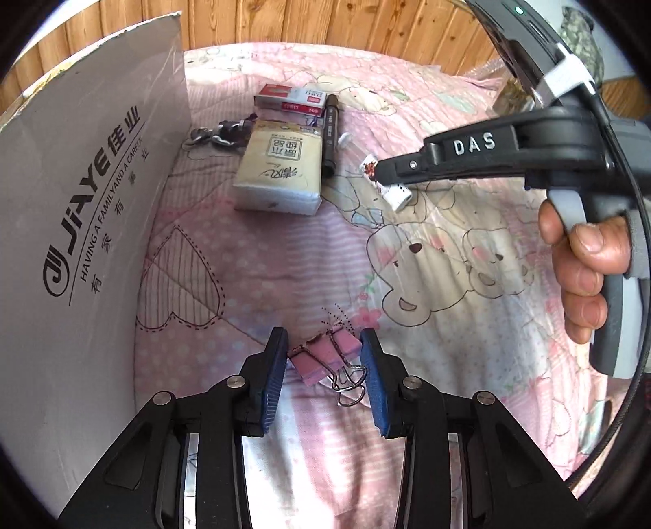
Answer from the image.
In the actual world, point (517, 363) is how far from point (262, 152)?
=> 24.0 cm
Could you estimate how far point (262, 152) is from the camera?
=> 14.9 cm
Tell me how far into the scene point (517, 363) sits, measured from the camera.
=> 13.9 cm
